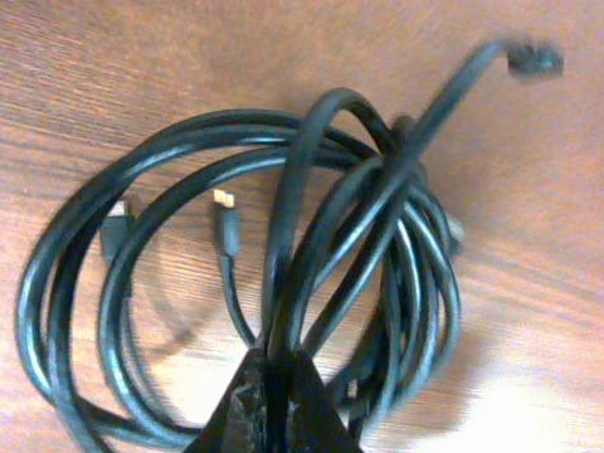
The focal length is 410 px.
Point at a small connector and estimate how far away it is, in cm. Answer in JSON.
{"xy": [117, 222], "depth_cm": 18.9}
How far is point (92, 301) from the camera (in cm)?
19.9
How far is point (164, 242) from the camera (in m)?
0.204
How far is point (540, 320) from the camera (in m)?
0.286
